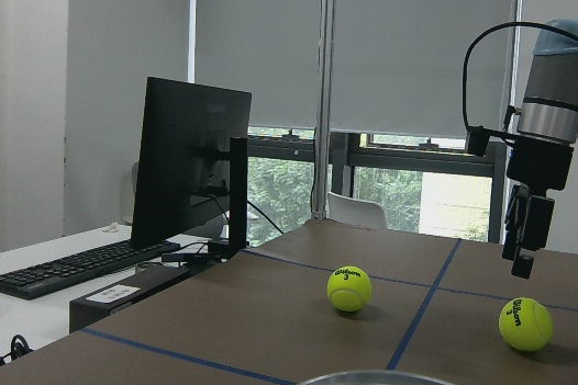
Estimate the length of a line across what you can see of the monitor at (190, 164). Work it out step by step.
Real size ≈ 31.8 cm
Edge pixels: (188, 231), (194, 83)
Apparent size = sqrt((194 - 188)^2 + (231 - 83)^2) = 148 px
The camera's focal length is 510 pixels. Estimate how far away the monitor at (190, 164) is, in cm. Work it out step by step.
Depth = focal length * real size / apparent size = 510 * 31.8 / 148 = 109.6 cm
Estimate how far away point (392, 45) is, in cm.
254.4
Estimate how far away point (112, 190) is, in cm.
237.5
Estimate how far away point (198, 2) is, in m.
2.809
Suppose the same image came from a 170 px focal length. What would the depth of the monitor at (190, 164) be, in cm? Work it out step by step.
Depth = focal length * real size / apparent size = 170 * 31.8 / 148 = 36.5 cm
